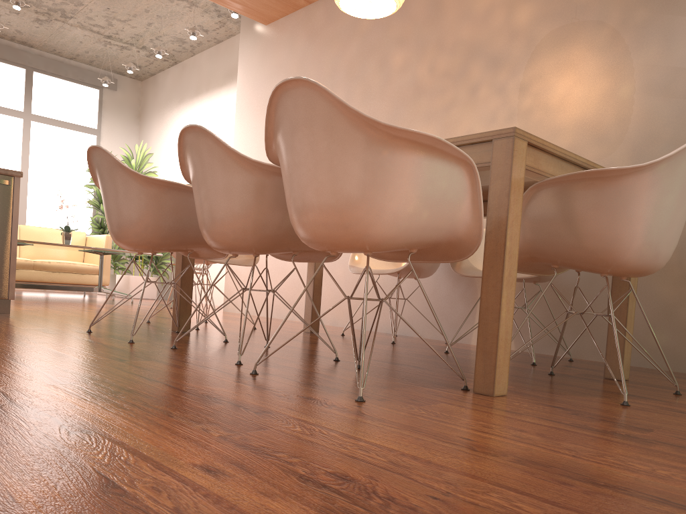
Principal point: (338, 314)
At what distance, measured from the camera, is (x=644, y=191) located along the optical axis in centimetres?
183

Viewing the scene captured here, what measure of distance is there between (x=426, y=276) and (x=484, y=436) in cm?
262

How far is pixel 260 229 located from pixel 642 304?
6.94 ft

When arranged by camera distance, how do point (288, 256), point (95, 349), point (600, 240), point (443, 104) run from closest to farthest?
1. point (600, 240)
2. point (95, 349)
3. point (288, 256)
4. point (443, 104)

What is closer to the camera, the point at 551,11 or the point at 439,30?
the point at 551,11

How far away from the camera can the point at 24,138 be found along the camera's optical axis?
8.30 meters

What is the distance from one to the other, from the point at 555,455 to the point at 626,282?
155 cm

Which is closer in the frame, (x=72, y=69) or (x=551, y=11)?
(x=551, y=11)

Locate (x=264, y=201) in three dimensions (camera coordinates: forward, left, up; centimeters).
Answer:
(216, 27, 42)

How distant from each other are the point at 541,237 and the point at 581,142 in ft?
5.53

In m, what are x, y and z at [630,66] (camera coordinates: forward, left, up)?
(3.19, -1.57, 1.34)

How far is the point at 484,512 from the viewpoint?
80cm

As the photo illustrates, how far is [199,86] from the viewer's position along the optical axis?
8.04 metres

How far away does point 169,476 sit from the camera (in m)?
0.86

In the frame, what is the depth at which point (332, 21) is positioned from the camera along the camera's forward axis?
4979 mm

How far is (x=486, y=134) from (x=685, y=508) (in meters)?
1.28

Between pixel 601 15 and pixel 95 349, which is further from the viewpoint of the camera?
pixel 601 15

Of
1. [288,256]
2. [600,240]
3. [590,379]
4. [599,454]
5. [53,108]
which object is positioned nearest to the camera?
[599,454]

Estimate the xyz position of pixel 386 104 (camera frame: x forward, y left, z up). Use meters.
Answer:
(4.50, -0.36, 1.60)

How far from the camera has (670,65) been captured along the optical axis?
3.04 meters

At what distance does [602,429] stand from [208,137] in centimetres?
161

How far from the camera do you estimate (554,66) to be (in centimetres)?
351

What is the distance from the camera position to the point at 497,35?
12.5ft
